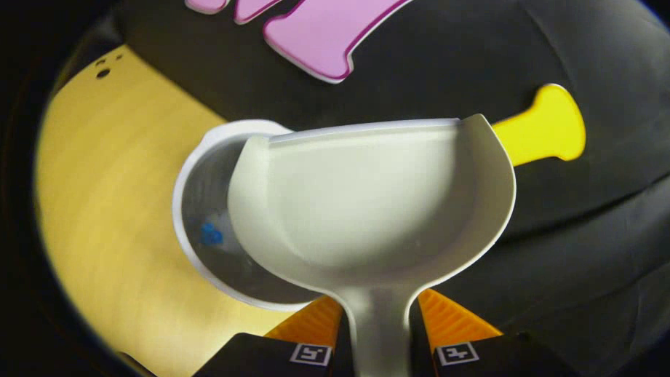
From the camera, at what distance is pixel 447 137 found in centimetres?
15.6

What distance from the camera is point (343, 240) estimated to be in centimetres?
15.3

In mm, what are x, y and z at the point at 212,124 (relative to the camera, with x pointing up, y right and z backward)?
(155, -282, -451)

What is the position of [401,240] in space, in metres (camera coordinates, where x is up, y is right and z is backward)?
(-0.039, 0.042, -0.144)

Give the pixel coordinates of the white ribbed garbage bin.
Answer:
(206, 237)

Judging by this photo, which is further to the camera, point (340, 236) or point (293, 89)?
point (293, 89)

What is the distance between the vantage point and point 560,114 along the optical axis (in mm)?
173

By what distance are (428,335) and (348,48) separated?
0.287 m

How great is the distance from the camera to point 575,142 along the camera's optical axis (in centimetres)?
18.3

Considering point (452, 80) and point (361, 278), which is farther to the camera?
point (452, 80)

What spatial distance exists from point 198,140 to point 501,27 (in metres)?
0.556

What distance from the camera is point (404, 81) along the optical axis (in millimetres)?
233

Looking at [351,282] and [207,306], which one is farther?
[207,306]

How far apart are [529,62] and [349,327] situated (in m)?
0.309

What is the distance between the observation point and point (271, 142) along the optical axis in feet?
0.608

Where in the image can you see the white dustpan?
[369,201]

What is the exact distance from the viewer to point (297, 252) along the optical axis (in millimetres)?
156

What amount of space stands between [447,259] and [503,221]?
0.044 metres

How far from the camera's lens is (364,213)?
0.514 feet
